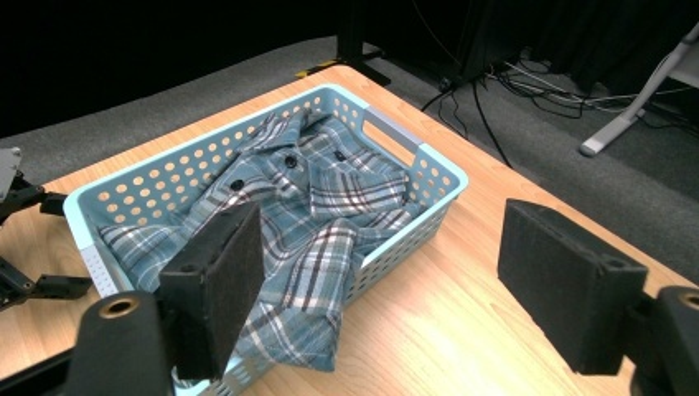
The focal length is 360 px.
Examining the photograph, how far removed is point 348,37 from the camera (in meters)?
1.577

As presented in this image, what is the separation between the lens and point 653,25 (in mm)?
1595

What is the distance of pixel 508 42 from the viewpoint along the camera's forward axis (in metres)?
1.765

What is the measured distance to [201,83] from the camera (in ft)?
5.231

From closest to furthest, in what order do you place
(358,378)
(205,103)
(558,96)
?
1. (358,378)
2. (205,103)
3. (558,96)

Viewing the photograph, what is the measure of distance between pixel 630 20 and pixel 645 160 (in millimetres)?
645

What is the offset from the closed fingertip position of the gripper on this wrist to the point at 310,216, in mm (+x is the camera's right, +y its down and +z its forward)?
(-42, 7, 201)

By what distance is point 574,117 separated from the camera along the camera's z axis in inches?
66.29

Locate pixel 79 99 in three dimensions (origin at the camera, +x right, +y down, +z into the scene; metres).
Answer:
(-0.992, -0.367, 1.313)

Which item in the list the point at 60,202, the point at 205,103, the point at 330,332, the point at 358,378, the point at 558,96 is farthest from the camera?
the point at 558,96

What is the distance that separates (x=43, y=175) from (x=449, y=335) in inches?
56.81

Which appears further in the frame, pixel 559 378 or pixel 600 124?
pixel 600 124

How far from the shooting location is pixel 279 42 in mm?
1743

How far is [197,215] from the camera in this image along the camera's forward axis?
265mm

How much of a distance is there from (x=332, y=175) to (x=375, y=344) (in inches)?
6.08

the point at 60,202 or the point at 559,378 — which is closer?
the point at 559,378

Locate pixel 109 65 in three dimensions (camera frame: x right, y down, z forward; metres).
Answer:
(-0.875, -0.492, 1.303)

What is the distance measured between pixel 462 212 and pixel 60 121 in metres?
1.532

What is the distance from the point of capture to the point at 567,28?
1837 millimetres

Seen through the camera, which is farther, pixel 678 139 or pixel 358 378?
pixel 678 139

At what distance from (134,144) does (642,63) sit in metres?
2.260

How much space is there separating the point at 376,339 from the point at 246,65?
5.482 feet

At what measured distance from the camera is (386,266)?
1.097 feet

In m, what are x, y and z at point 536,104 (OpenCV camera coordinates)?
(0.922, -0.461, 1.739)

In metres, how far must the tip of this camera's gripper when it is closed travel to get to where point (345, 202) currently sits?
0.216

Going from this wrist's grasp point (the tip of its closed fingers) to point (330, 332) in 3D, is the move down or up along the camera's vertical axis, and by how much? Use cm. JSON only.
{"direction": "down", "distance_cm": 7.0}

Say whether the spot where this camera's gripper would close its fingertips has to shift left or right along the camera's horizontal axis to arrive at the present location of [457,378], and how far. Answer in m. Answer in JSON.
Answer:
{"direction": "right", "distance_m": 0.083}
